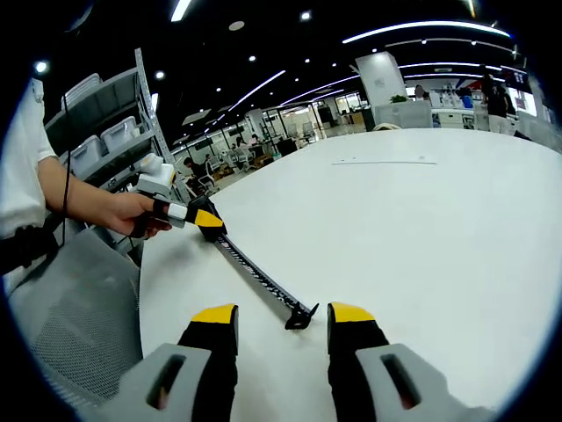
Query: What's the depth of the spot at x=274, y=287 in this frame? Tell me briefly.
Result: Roughly 0.171 m.
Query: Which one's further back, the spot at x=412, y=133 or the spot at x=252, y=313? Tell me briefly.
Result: The farther one is the spot at x=412, y=133.
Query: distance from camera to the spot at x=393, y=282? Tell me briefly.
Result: 0.135 m.
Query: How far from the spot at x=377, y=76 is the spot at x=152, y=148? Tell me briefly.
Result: My estimate is 5.400 m.
